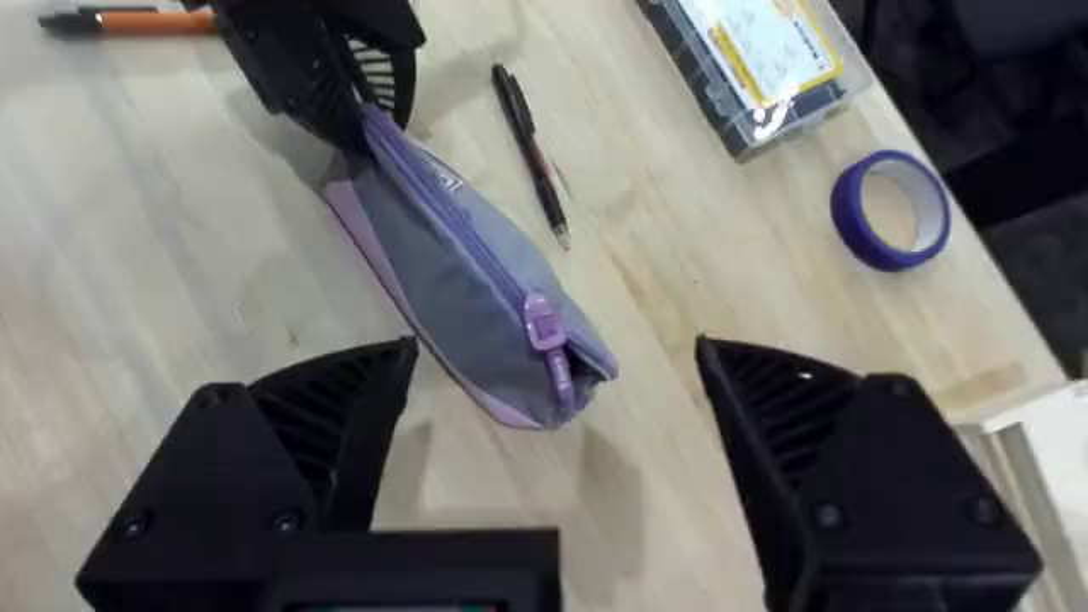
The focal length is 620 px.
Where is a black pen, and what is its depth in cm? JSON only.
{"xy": [531, 150], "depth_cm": 44.3}
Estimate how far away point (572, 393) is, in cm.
33.1
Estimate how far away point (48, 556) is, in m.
0.327
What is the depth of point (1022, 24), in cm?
128.4
